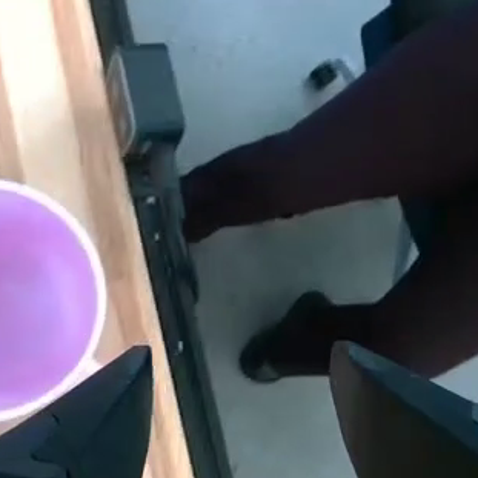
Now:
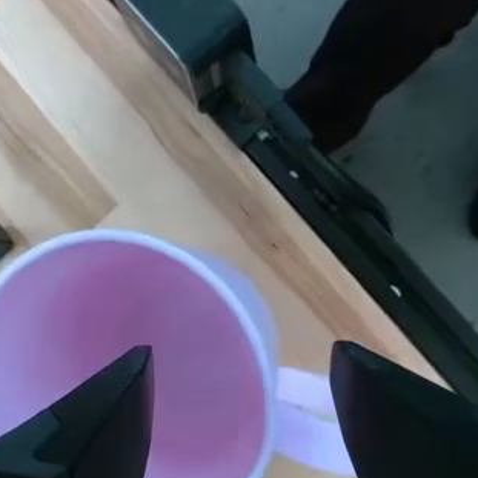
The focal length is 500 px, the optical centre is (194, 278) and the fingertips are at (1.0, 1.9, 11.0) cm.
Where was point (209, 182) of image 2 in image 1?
[98, 206]
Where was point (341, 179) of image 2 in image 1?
[185, 257]
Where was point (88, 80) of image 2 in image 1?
[53, 90]
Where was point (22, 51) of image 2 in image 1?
[16, 37]
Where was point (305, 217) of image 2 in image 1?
[148, 265]
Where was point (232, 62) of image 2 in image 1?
[162, 147]
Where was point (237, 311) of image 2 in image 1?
[99, 311]
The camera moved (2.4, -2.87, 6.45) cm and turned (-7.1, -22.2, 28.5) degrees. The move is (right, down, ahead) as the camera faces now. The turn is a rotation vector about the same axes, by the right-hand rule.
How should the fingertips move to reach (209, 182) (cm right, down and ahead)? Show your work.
Match in image 1: (98, 206)
Lens distortion: small
Without the rotation = (98, 206) rotated by (7.1, 22.2, -28.5) degrees = (248, 152)
Parallax in x = 248 − 209 = 39 px
Pixels from centre = 248 − 194 = 54 px
Depth = (focal length × move right − pixels from centre × move ahead) ÷ parallax = (500 × 2.4 − 54 × 6.45) ÷ 39 = (1200 − 348.3) ÷ 39 = 851.7 ÷ 39 = 21.8 cm
Right of the camera = (x − centre x) × depth ÷ focal length = (209 − 194) × 21.8 ÷ 500 = 0.7 cm
Down from the camera = (y − centre y) × depth ÷ focal length = (182 − 278) × 21.8 ÷ 500 = -4.2 cm
Offset = (right, down, depth) − fingertips = (0.7, -4.2, 21.8) − (1.0, 1.9, 11.0) = (-0.3, -6.1, 10.8) cm
Between the fingers? no
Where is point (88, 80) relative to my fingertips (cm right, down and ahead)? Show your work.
Match in image 1: (53, 90)
Lens distortion: small
Without the rotation = (53, 90) rotated by (7.1, 22.2, -28.5) degrees = (155, 76)
Parallax in x = 155 − 88 = 67 px
Pixels from centre = 155 − 194 = -39 px
Depth = (focal length × move right − pixels from centre × move ahead) ÷ parallax = (500 × 2.4 − (-39) × 6.45) ÷ 67 = (1200 − (-251.55)) ÷ 67 = 1451.55 ÷ 67 = 21.7 cm
Right of the camera = (x − centre x) × depth ÷ focal length = (88 − 194) × 21.7 ÷ 500 = -4.6 cm
Down from the camera = (y − centre y) × depth ÷ focal length = (80 − 278) × 21.7 ÷ 500 = -8.6 cm
Offset = (right, down, depth) − fingertips = (-4.6, -8.6, 21.7) − (1.0, 1.9, 11.0) = (-5.6, -10.5, 10.7) cm
Between the fingers? no
